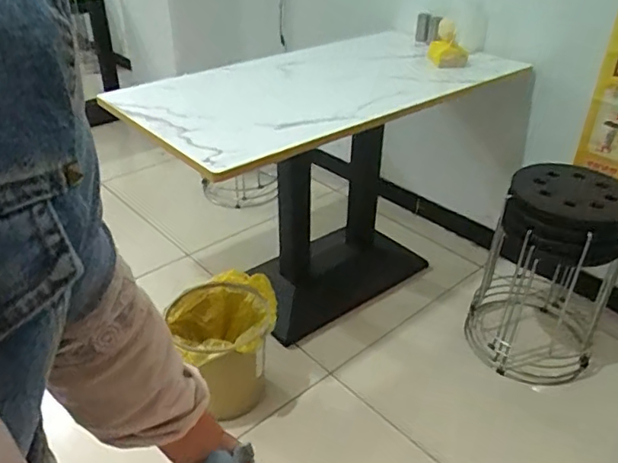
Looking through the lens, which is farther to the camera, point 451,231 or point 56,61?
point 451,231

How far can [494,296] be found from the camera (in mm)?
1756

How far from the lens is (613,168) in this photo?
5.075 ft

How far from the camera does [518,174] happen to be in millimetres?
1455

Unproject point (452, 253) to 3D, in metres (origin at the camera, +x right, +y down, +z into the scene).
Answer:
(0.554, 0.087, 2.086)

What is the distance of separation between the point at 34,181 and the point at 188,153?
0.96 m

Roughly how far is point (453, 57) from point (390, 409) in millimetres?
1003

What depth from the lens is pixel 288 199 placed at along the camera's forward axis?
168.7cm

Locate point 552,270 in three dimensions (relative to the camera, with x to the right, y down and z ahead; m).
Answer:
(0.764, 0.123, 1.691)

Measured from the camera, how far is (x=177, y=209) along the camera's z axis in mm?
2125

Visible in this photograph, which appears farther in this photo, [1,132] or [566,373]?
[566,373]

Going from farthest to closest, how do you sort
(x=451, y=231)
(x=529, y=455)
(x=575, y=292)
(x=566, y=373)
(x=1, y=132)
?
(x=451, y=231)
(x=575, y=292)
(x=566, y=373)
(x=529, y=455)
(x=1, y=132)

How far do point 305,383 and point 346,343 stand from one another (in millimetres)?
198

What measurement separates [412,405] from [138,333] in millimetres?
1204

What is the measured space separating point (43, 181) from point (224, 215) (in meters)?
1.96

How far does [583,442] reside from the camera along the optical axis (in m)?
1.39

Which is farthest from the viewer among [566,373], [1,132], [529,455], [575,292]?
[575,292]

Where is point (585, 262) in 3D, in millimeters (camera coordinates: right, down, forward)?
(693, 77, 1353)

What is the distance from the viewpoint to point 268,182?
6.989 ft

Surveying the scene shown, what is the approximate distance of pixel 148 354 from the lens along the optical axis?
41.5cm

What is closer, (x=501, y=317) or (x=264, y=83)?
(x=264, y=83)

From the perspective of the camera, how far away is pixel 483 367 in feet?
5.06

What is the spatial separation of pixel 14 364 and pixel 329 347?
4.817 ft
